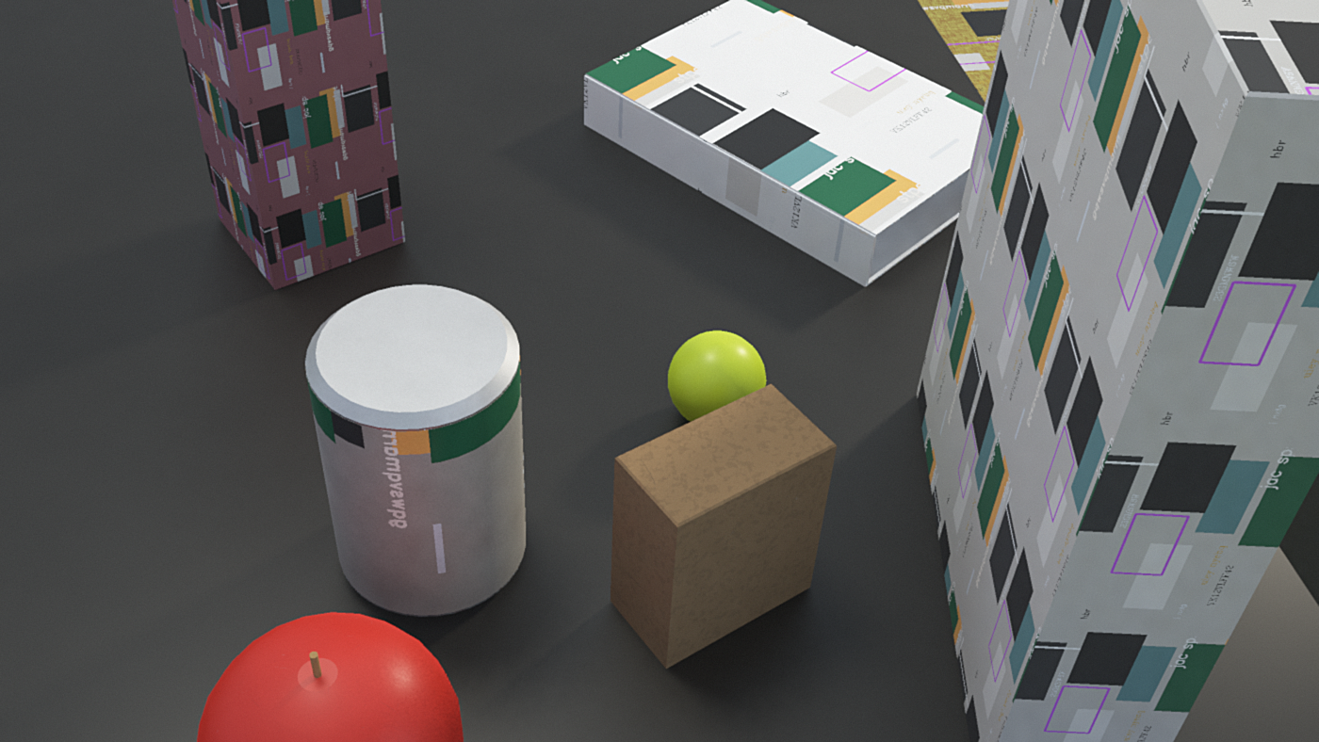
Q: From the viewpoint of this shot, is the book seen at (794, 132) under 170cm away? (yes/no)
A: Yes.
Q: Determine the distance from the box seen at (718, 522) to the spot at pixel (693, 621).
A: About 5.2cm.
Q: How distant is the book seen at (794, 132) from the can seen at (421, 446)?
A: About 34.1cm.
